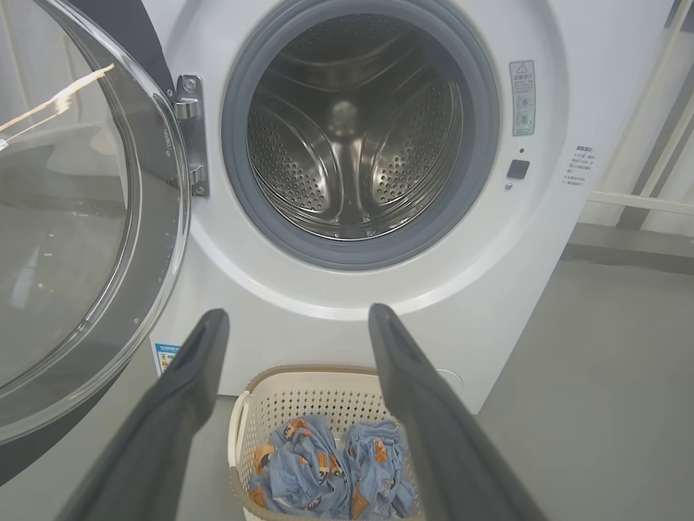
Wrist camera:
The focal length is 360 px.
foreground pick, the point at 507,200 vs the point at 284,388: The point at 507,200.
the point at 664,82 rearward offset from the point at 336,332: 62.8 cm.
the point at 571,444 range from camera: 66.9 cm.
3D dist the point at 663,293 to the point at 384,149: 125.5 cm.
depth order the point at 663,293 vs the point at 384,149 - farther: The point at 663,293.
